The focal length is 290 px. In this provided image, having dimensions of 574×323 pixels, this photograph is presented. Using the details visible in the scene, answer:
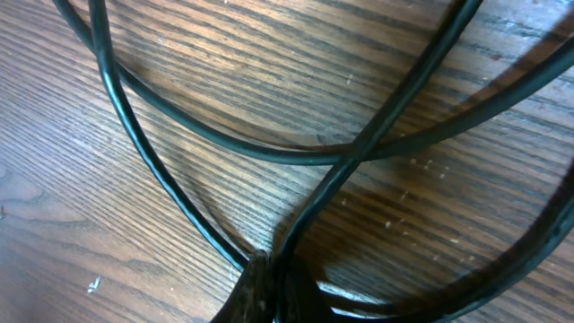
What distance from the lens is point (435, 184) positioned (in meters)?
0.076

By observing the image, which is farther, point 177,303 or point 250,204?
point 177,303

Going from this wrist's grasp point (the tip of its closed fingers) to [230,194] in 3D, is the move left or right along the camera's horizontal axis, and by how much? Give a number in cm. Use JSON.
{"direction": "left", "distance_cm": 1.9}

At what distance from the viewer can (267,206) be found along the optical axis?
0.325ft

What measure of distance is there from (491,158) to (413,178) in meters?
0.018

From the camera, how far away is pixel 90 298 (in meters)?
0.165

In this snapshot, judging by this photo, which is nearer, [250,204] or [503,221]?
[503,221]

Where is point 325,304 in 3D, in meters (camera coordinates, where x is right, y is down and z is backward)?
(0.009, 0.031, -0.062)

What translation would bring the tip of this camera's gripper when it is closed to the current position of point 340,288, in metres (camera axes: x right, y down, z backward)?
(0.019, 0.008, -0.001)

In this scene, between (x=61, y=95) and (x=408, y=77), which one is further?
(x=61, y=95)

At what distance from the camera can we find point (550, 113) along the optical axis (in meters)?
0.063

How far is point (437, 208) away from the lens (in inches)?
3.05

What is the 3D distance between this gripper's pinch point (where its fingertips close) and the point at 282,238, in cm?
0.9

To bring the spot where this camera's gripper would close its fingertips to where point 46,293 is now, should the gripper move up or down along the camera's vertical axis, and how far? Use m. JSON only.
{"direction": "down", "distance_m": 0.052}

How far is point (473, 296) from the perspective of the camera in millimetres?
78

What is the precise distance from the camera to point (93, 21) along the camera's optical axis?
0.333ft

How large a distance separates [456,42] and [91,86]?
0.427 feet

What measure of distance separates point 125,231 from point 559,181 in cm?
15.6

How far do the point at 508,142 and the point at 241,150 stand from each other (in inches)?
2.84

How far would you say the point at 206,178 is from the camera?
10.7 cm

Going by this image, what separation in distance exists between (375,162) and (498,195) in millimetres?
30

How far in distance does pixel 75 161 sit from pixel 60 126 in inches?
0.68

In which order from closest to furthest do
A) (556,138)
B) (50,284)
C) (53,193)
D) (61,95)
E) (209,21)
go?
1. (556,138)
2. (209,21)
3. (61,95)
4. (53,193)
5. (50,284)

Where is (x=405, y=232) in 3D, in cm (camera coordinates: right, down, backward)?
(3.5, 2.1, -8.3)

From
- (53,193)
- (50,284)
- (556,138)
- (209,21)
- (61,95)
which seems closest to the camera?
(556,138)

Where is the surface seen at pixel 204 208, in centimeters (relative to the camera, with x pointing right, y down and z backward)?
(-3.0, 1.8, -11.1)

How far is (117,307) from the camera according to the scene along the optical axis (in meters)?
0.156
